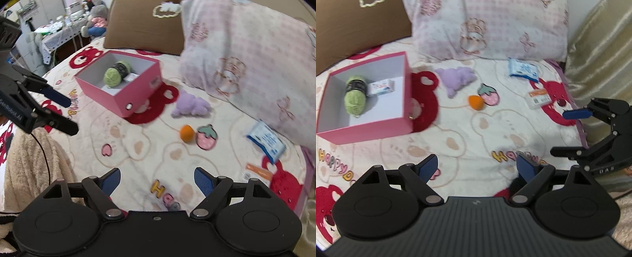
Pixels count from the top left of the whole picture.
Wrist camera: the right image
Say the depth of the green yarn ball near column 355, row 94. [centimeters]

About 30.3 cm

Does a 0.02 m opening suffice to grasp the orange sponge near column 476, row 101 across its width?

No

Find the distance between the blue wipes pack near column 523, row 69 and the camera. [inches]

About 20.2 in

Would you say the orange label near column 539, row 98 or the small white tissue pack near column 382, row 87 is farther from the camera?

The orange label

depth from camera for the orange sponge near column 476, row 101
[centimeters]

About 41.8 cm

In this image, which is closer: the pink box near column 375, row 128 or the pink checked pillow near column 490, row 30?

The pink box

